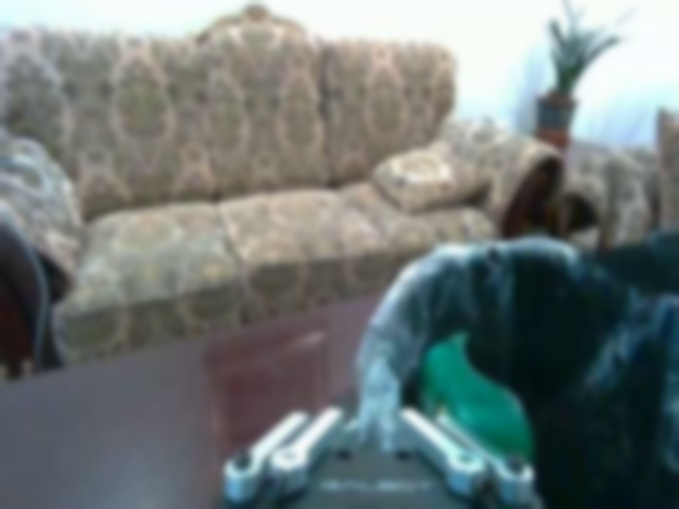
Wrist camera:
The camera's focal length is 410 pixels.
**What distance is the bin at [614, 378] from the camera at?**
Approx. 0.26 meters.

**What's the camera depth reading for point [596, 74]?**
Approx. 3.04 meters.

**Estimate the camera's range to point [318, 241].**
Approx. 1.44 meters.

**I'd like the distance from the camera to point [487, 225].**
Approx. 1.71 meters.

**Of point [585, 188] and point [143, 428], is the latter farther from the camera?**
Nope.

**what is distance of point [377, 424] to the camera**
Approx. 0.19 meters.

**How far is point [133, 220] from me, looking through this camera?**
Approx. 1.56 meters.

